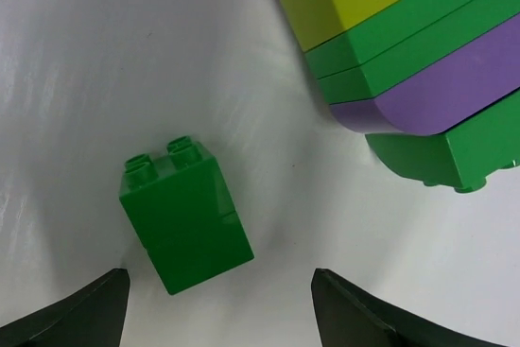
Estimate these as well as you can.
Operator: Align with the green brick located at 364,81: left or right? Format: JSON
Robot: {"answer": "right"}
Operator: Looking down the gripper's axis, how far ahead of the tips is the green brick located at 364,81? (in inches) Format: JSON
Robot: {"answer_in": 0.6}
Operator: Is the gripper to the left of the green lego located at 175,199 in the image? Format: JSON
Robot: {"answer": false}
